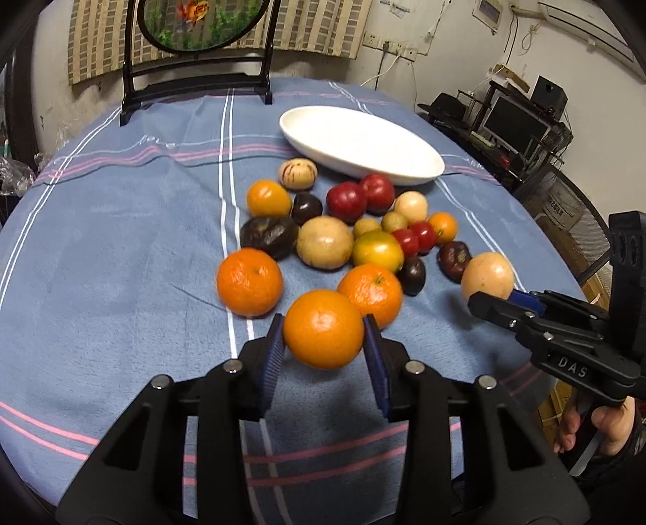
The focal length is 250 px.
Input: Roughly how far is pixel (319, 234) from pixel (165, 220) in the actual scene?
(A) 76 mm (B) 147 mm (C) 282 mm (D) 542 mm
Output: B
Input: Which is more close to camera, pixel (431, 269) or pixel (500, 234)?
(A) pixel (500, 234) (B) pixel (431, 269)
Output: B
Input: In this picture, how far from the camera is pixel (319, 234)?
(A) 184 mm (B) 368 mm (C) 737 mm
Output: A
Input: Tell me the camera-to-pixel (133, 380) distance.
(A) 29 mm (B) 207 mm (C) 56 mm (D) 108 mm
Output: D
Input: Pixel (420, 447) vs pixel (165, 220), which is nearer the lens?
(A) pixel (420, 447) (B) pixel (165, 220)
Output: A
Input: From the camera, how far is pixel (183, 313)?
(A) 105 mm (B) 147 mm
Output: B
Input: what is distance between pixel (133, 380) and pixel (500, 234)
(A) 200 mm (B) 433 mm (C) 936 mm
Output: B
